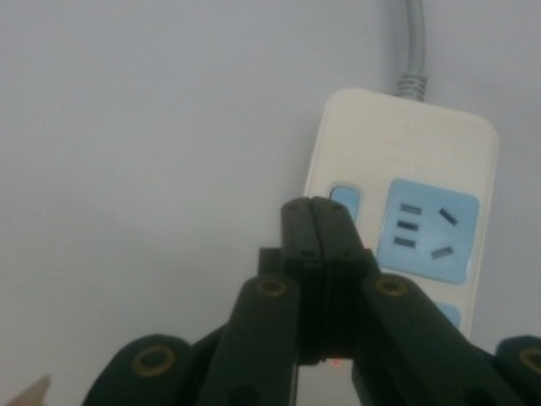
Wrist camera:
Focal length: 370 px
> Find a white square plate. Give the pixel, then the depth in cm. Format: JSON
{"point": null, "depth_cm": null}
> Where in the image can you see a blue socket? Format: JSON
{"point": [426, 230]}
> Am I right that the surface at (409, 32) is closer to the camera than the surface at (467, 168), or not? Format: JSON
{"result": false}
